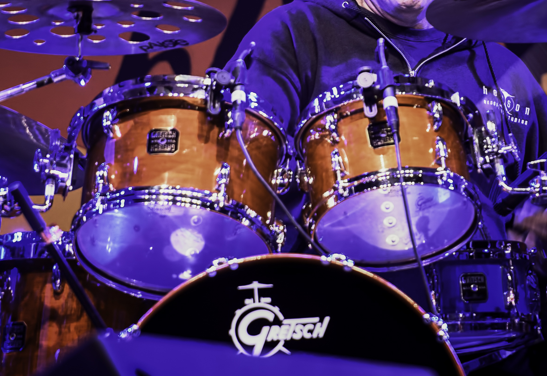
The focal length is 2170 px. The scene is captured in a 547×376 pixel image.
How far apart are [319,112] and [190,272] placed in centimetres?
57

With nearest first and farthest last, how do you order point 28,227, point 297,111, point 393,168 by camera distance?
point 393,168 → point 297,111 → point 28,227

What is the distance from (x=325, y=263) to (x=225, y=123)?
907 millimetres

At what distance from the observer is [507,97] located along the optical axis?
24.4 feet

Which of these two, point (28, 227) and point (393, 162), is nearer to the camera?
point (393, 162)

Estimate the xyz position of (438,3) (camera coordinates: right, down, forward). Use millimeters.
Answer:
(440, -492, 5781)

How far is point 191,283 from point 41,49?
6.46ft

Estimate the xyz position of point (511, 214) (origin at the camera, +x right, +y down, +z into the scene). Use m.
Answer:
(0.73, 0.08, 6.69)

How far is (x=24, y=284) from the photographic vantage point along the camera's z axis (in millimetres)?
6564

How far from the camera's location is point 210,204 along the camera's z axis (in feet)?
18.4

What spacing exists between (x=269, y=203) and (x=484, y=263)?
0.62 meters

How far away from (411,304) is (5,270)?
188 centimetres

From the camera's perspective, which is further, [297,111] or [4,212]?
[297,111]

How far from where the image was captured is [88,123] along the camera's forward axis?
20.1 ft

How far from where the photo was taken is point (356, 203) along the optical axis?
5.69 meters

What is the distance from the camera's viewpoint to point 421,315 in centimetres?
512

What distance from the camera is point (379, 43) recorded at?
20.5ft

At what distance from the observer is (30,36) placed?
672 cm

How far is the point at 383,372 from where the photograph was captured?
2.48 metres

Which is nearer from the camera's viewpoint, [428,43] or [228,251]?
[228,251]

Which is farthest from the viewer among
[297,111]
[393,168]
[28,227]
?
[28,227]

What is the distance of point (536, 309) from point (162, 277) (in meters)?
1.03

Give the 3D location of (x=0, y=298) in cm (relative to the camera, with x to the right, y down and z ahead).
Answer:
(-81, 33, 651)
